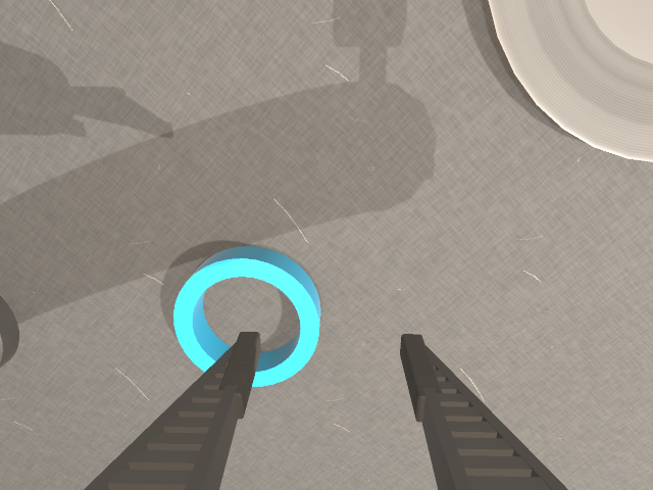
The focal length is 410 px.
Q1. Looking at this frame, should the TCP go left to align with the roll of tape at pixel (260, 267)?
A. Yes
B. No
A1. A.

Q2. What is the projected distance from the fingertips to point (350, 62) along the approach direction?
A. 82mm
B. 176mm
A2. B.

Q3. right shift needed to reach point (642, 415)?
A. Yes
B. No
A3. A.

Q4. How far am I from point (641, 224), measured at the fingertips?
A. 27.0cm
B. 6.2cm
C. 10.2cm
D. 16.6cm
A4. A.

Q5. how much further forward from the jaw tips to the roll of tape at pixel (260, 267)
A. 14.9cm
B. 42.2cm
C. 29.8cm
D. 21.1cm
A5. A.

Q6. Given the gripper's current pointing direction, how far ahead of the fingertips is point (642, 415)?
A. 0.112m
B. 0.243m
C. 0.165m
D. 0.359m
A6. C.

